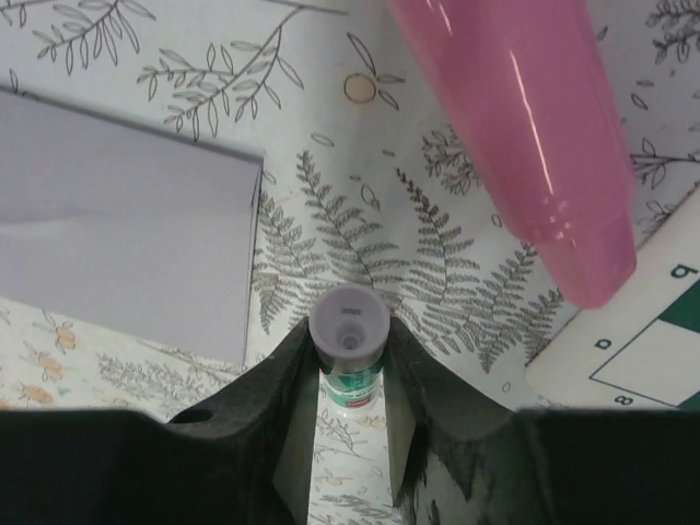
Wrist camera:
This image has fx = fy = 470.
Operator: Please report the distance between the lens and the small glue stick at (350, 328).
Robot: 5.1 in.
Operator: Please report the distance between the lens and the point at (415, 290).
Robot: 6.7 in.
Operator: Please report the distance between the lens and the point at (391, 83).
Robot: 4.9 in.
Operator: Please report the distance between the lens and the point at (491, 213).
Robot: 5.6 in.
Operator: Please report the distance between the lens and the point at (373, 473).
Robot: 10.4 in.
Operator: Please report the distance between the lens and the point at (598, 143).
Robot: 3.8 in.
